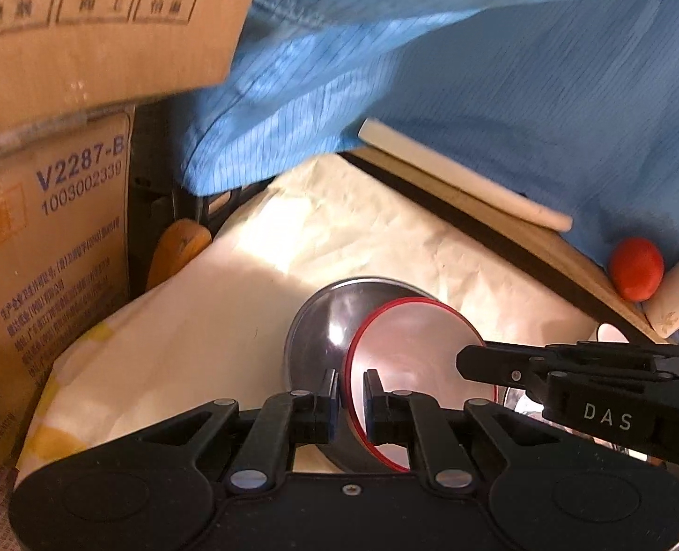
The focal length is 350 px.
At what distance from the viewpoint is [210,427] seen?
77 millimetres

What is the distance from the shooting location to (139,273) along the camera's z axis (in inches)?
7.83

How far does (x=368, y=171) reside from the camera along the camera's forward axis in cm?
31.8

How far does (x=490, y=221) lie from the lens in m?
0.301

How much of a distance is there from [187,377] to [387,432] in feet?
0.372

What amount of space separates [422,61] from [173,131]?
205 millimetres

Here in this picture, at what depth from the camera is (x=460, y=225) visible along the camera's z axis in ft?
1.099

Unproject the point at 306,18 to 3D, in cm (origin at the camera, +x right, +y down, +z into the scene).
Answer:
(-1.4, -10.4, 11.4)

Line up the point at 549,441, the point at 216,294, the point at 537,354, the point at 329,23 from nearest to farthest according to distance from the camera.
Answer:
the point at 549,441 < the point at 329,23 < the point at 537,354 < the point at 216,294

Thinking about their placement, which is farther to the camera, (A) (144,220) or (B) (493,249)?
(B) (493,249)

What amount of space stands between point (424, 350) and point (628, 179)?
31.1cm

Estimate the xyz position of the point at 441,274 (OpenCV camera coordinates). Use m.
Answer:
(0.093, -0.001, 0.314)

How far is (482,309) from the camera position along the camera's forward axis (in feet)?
0.984

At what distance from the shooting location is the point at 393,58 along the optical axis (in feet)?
0.788

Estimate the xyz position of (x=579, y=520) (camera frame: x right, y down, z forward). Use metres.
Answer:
(0.040, 0.041, 0.037)

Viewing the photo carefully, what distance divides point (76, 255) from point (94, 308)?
40mm

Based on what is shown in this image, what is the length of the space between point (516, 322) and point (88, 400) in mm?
338

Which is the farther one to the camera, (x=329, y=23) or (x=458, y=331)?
(x=458, y=331)

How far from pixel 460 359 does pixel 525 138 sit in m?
0.252

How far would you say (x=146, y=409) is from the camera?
14.0 cm

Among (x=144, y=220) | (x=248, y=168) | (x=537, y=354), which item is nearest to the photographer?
(x=537, y=354)

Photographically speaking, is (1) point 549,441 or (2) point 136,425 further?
(2) point 136,425

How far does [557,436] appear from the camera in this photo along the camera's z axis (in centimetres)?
6.6
